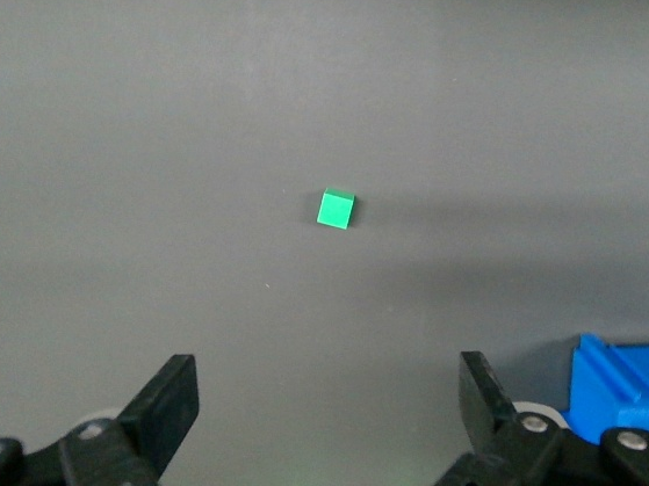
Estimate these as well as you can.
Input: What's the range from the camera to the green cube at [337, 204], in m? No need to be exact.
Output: Looks like 0.53 m.
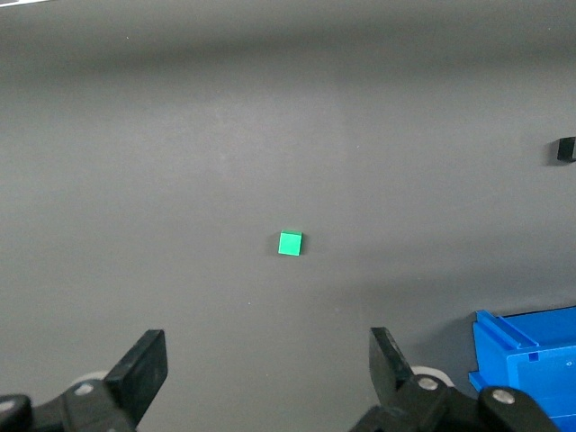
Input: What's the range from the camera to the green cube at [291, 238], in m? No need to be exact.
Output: Looks like 0.61 m.
